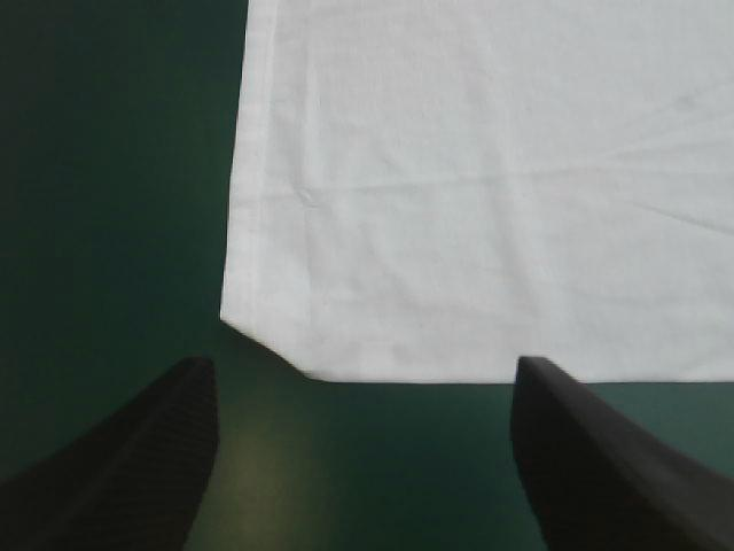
The spot at pixel (117, 433) lies at roughly 86 millimeters from the camera.
Between the spot at pixel (695, 526) and the spot at pixel (151, 433), the one lying at greater depth is the spot at pixel (151, 433).
The estimated distance from the spot at pixel (151, 433) to the spot at pixel (701, 474) is 78 millimeters.
Taking depth into account, the spot at pixel (607, 450) and the spot at pixel (109, 465) are 69 millimeters apart.
